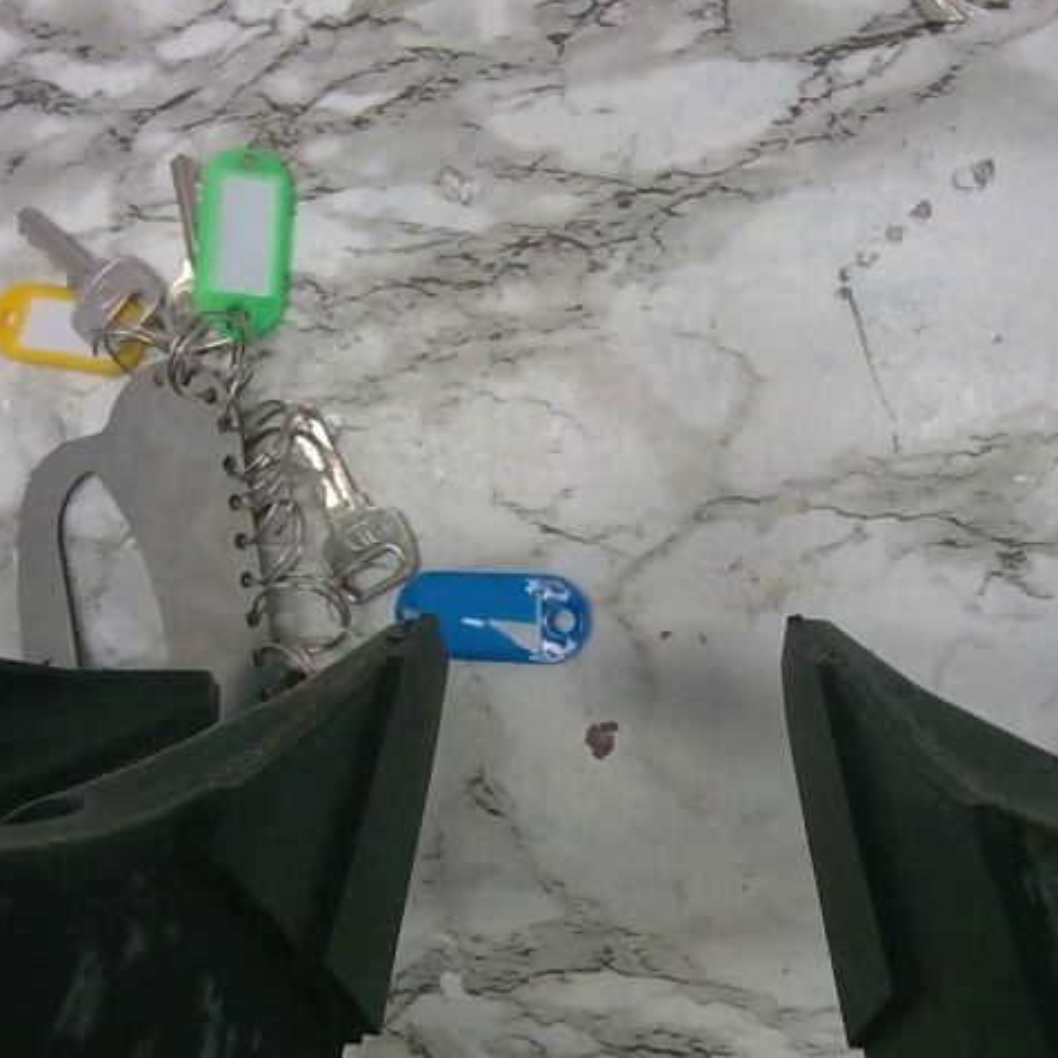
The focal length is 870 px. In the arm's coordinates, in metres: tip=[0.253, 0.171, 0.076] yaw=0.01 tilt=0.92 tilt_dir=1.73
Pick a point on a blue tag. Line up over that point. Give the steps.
Blue tag: at (530, 619)
Spot straight below the gripper: (669, 620)
Offset right in the image ≈ -0.034 m
Offset up in the image ≈ 0.000 m
Image right, in the arm's axes = (cos(yaw), sin(yaw)) = (cos(0.01), sin(0.01)) = (1.000, 0.010)
Image up, in the arm's axes = (-sin(yaw), cos(yaw)) = (-0.010, 1.000)
Move = offset right * image right + offset up * image up = -0.034 * (1.000, 0.010) + 0.000 * (-0.010, 1.000) = (-0.034, 0.000) m
New position = tip + move = (0.253, 0.171) + (-0.034, 0.000) = (0.219, 0.171) m
Length of the move = sqrt((-0.034)^2 + 0.000^2) = 0.034 m
Already lined up (within 0.02 m)? 0.034 >= 0.02, so no
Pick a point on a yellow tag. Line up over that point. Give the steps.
Yellow tag: at (30, 314)
Spot straight below the gripper: (669, 620)
Offset right in the image ≈ -0.176 m
Offset up in the image ≈ 0.085 m
Image right, in the arm's axes = (cos(yaw), sin(yaw)) = (cos(0.01), sin(0.01)) = (1.000, 0.010)
Image up, in the arm's axes = (-sin(yaw), cos(yaw)) = (-0.010, 1.000)
Move = offset right * image right + offset up * image up = -0.176 * (1.000, 0.010) + 0.085 * (-0.010, 1.000) = (-0.177, 0.083) m
New position = tip + move = (0.253, 0.171) + (-0.177, 0.083) = (0.076, 0.254) m
Length of the move = sqrt((-0.177)^2 + 0.083^2) = 0.195 m
Already lined up (within 0.02 m)? 0.195 >= 0.02, so no
